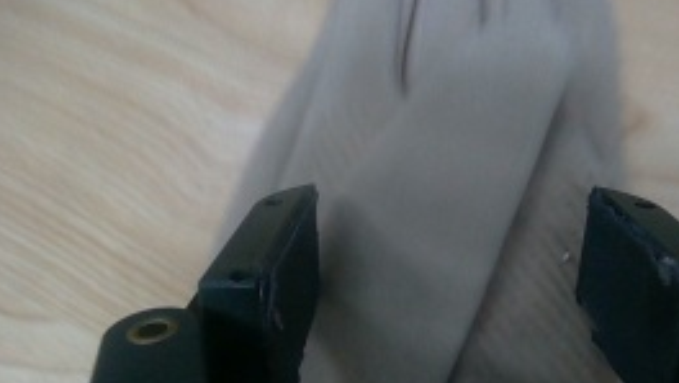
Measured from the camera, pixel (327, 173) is 11.9 cm away.
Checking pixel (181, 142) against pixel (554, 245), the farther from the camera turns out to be pixel (181, 142).
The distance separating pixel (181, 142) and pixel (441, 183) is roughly 7.2 cm.
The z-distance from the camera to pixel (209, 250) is 13.1 cm.
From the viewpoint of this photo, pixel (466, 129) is 11.3 cm away.
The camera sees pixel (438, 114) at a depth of 11.7 cm.
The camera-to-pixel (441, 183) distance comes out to 10.7 cm.
